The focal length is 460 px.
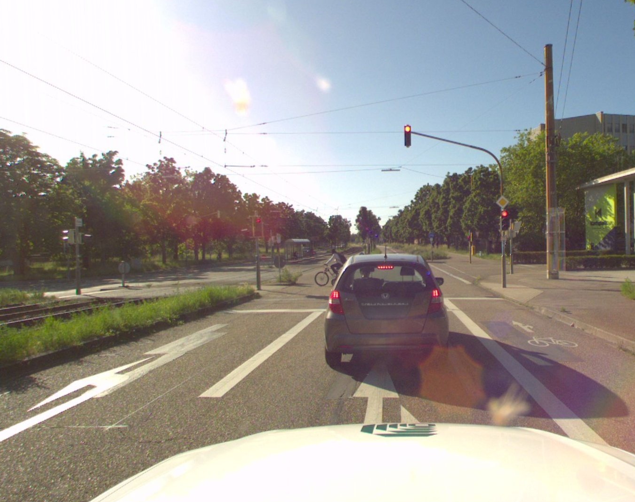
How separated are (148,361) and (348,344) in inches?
121

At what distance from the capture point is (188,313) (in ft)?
38.1

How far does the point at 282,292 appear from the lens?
718 inches

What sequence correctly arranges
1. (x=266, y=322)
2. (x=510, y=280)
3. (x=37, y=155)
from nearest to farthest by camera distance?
1. (x=266, y=322)
2. (x=510, y=280)
3. (x=37, y=155)

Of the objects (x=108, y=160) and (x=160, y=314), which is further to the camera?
(x=108, y=160)

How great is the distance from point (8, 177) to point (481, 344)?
148 feet

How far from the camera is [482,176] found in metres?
51.7

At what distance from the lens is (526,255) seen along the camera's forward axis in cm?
4068

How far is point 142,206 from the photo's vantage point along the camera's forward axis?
50.8 meters

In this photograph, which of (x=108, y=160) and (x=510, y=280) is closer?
(x=510, y=280)

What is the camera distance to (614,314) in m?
8.98

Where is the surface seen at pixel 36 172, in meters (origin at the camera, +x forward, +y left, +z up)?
(43.94, 23.54, 6.66)

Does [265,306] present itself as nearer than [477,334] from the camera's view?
No

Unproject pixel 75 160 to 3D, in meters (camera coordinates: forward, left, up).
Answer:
(46.92, 21.88, 8.31)

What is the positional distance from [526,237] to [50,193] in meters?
49.2

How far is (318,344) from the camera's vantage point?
304 inches

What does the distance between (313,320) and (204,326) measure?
2.31 m

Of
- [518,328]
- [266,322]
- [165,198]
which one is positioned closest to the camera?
[518,328]

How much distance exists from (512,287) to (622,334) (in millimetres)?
10954

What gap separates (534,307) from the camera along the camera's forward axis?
455 inches

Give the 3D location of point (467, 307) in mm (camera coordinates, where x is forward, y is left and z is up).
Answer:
(11954, -4127, -1541)

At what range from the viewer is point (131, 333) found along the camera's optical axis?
9.26m

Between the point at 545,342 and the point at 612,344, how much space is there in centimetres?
107
